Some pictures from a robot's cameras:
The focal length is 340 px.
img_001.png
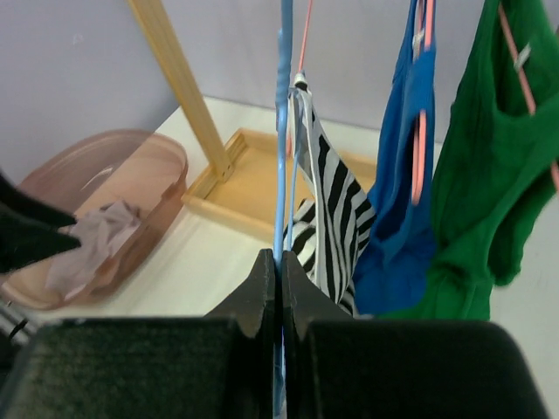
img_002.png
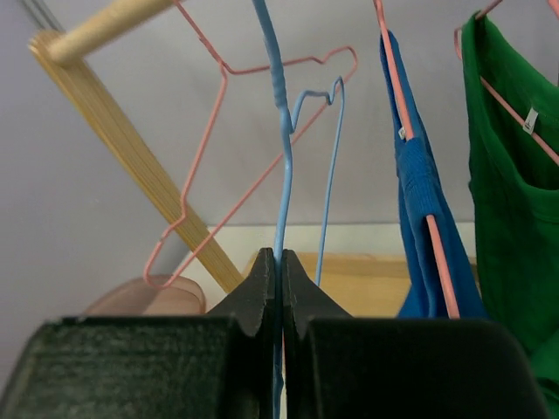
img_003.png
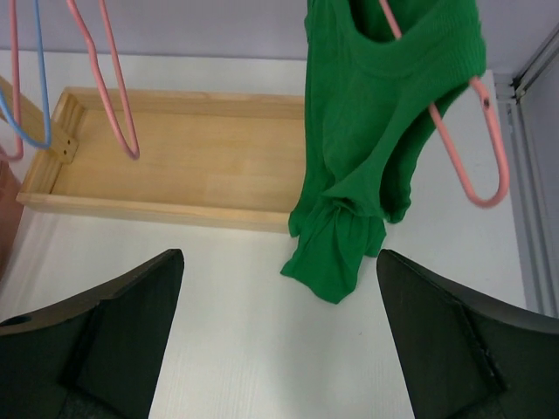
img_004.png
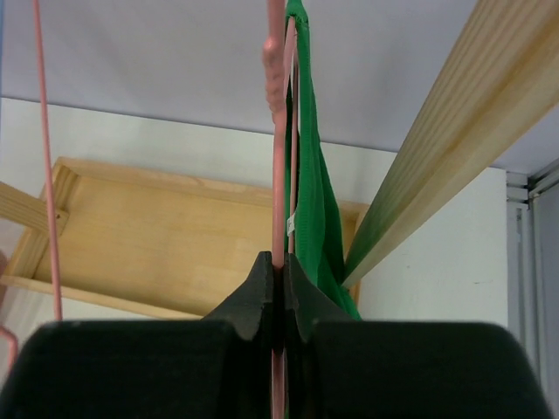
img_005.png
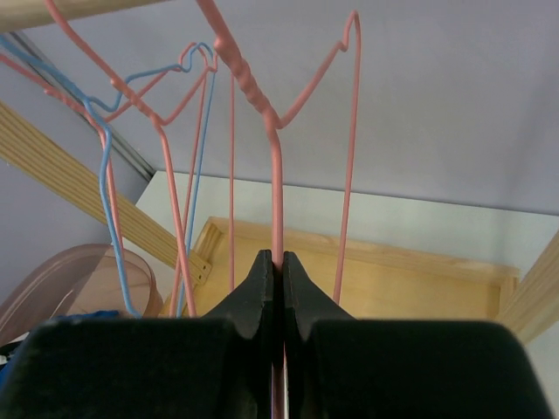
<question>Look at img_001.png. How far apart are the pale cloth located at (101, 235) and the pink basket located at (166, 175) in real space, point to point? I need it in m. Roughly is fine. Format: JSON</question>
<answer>{"result_m": 0.21}</answer>
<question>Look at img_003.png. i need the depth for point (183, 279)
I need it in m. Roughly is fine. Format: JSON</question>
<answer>{"result_m": 0.54}</answer>
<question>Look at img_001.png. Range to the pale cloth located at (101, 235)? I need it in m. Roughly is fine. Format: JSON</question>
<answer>{"result_m": 0.67}</answer>
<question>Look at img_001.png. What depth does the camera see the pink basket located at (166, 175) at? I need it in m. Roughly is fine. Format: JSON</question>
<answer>{"result_m": 0.81}</answer>
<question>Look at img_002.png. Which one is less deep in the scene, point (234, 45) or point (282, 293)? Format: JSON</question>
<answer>{"result": "point (282, 293)"}</answer>
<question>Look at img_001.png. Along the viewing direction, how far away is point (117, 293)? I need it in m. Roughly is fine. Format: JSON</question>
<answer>{"result_m": 0.67}</answer>
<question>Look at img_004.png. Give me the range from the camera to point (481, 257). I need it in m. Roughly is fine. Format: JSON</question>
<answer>{"result_m": 0.57}</answer>
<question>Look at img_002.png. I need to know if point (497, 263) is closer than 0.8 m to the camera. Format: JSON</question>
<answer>{"result": true}</answer>
